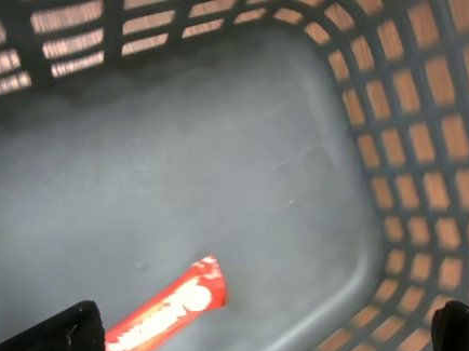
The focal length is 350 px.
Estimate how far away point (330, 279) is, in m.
0.278
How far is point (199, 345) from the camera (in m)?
0.232
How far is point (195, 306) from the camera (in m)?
0.217
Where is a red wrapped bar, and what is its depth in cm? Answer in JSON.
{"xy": [160, 318], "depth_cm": 20.6}
